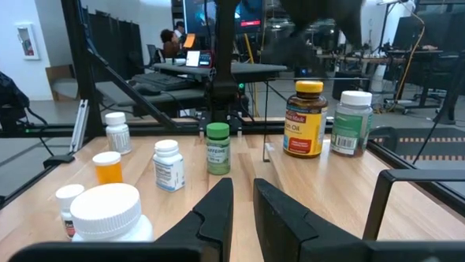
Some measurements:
**Suppose the green-capped bottle at (218,129) slid a tiny bit left within the picture. Would its on-screen distance from the orange vial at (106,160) grow?**
no

**If someone pokes the right side of the green-capped bottle at (218,129) from the camera's perspective, does it slide farther or closer with respect to the orange vial?**
closer

